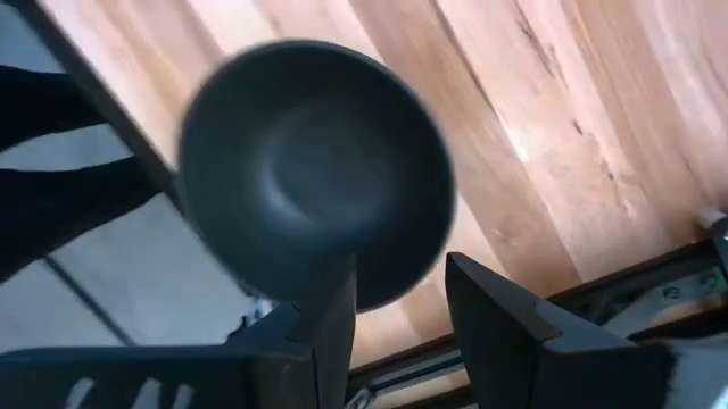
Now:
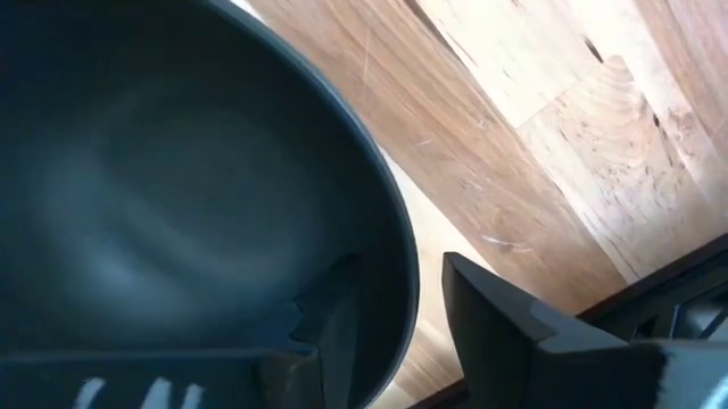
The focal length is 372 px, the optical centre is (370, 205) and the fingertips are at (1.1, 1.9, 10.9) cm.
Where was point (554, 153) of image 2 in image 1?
[545, 184]
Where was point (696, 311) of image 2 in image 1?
[616, 303]
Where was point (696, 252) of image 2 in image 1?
[628, 269]
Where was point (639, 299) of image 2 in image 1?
[584, 292]
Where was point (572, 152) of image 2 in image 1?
[556, 185]
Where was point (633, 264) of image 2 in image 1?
[587, 269]
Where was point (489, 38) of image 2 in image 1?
[516, 108]
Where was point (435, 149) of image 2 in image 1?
[471, 165]
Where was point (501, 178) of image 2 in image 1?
[509, 193]
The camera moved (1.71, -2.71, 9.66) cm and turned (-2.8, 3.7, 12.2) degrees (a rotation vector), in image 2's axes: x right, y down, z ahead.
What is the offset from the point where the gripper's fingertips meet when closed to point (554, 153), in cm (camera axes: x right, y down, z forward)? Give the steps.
Same point in image 1: (545, 184)
Lens distortion: small
Corrected for the turn = (545, 184) rotated by (2.8, -3.7, -12.2) degrees = (508, 133)
Parallax in x = 508 − 554 = -46 px
Pixels from centre = 508 − 370 = 138 px
Depth = (focal length × move right − pixels from centre × move ahead) / parallax = (372 × 1.71 − 138 × 9.66) / (-46) = (636.12 − 1333.08) / (-46) = -696.96 / (-46) = 15.2 cm
Right of the camera = (x − centre x) × depth / focal length = (554 − 370) × 15.2 / 372 = 7.5 cm
Down from the camera = (y − centre y) × depth / focal length = (153 − 205) × 15.2 / 372 = -2.1 cm
From the fingertips = (right, down, depth) − fingertips = (7.5, -2.1, 15.2) − (1.1, 1.9, 10.9) = (6.4, -4.0, 4.3) cm
Between the fingers? no
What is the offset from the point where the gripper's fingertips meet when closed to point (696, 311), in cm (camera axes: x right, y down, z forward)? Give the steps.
Same point in image 1: (616, 303)
Lens distortion: small
Corrected for the turn = (616, 303) rotated by (2.8, -3.7, -12.2) degrees = (594, 232)
Parallax in x = 594 − 696 = -102 px
Pixels from centre = 594 − 370 = 224 px
Depth = (focal length × move right − pixels from centre × move ahead) / parallax = (372 × 1.71 − 224 × 9.66) / (-102) = (636.12 − 2163.84) / (-102) = -1527.72 / (-102) = 15.0 cm
Right of the camera ≈ 13.4 cm
Down from the camera ≈ 4.4 cm
From the fingertips = (right, down, depth) − fingertips = (13.4, 4.4, 15.0) − (1.1, 1.9, 10.9) = (12.3, 2.5, 4.1) cm
Between the fingers? no
